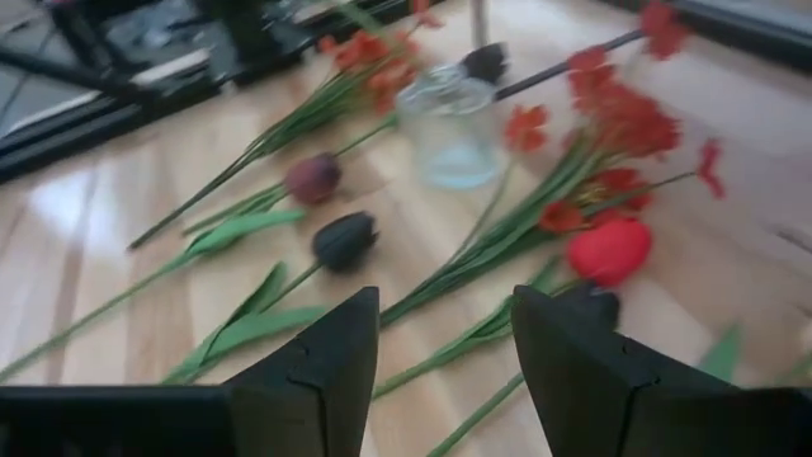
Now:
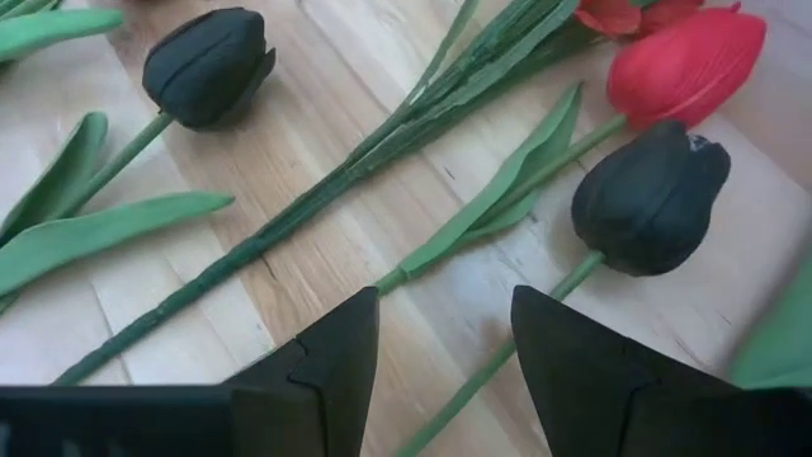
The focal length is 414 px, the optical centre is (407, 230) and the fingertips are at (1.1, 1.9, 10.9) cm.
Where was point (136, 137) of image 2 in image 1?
[301, 274]
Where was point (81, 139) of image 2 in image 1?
[274, 273]
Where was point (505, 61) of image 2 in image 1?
[502, 243]
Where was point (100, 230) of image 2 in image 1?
[274, 322]
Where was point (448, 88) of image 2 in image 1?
[472, 256]
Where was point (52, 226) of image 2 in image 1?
[254, 317]
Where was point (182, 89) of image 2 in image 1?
[330, 251]
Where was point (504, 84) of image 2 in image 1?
[505, 256]
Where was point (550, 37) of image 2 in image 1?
[528, 233]
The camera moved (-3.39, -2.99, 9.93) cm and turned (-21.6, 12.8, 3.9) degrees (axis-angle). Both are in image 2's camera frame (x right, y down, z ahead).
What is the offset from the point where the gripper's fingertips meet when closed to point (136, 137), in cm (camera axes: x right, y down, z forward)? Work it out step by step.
Match in image 1: (301, 274)
Lens distortion: too large to triangulate
Depth ≈ 14.7 cm
Right of the camera = (x − centre x) × depth ÷ focal length = (136 − 407) × 14.7 ÷ 414 = -9.6 cm
Down from the camera = (y − centre y) × depth ÷ focal length = (137 − 230) × 14.7 ÷ 414 = -3.3 cm
From the fingertips = (right, down, depth) − fingertips = (-9.6, -3.3, 14.7) − (1.1, 1.9, 10.9) = (-10.7, -5.2, 3.8) cm
Between the fingers? no
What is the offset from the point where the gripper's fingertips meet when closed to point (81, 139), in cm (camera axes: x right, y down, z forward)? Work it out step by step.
Match in image 1: (274, 273)
Lens distortion: small
Corrected for the turn = (274, 273) rotated by (21.6, -12.8, -3.9) degrees = (153, 123)
Parallax in x = 153 − 81 = 72 px
Pixels from centre = 153 − 407 = -254 px
Depth = (focal length × move right − pixels from centre × move ahead) ÷ parallax = (414 × (-3.39) − (-254) × 9.93) ÷ 72 = (-1403.46 − (-2522.22)) ÷ 72 = 1118.76 ÷ 72 = 15.5 cm
Right of the camera = (x − centre x) × depth ÷ focal length = (81 − 407) × 15.5 ÷ 414 = -12.2 cm
Down from the camera = (y − centre y) × depth ÷ focal length = (139 − 230) × 15.5 ÷ 414 = -3.4 cm
From the fingertips = (right, down, depth) − fingertips = (-12.2, -3.4, 15.5) − (1.1, 1.9, 10.9) = (-13.3, -5.3, 4.6) cm
Between the fingers? no
